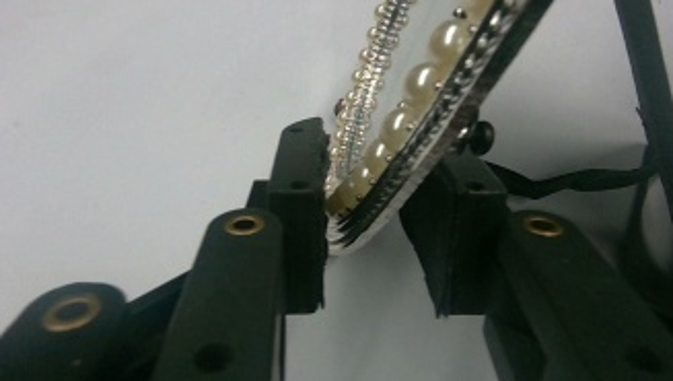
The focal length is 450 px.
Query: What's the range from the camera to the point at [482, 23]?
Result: 65 mm.
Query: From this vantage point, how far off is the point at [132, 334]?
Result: 63 mm.
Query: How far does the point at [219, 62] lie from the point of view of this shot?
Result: 227 mm.
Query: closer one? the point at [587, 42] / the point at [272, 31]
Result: The point at [587, 42].
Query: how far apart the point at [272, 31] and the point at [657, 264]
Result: 203 mm.
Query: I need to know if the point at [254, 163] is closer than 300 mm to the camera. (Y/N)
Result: Y.
